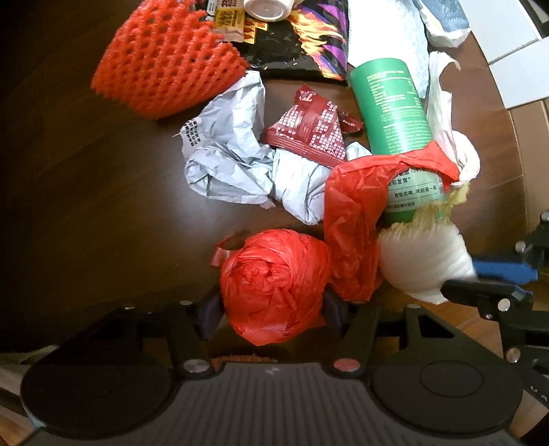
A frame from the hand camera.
the red plastic ball near (274, 284) further than 200 millimeters from cam
Return a boolean. -> false
Estimate the distance between the camera and the tabletop near (85, 191). In millimeters, please. Just the number. -> 183
Estimate, in the real 3D scene, the distance from the tabletop near (85, 191) to the cluttered bench near (102, 205). In millimeters, please. Just the number. -> 25
The red plastic ball near (274, 284) and the point at (163, 292): distance? In millimeters, please. Just the number. -> 118
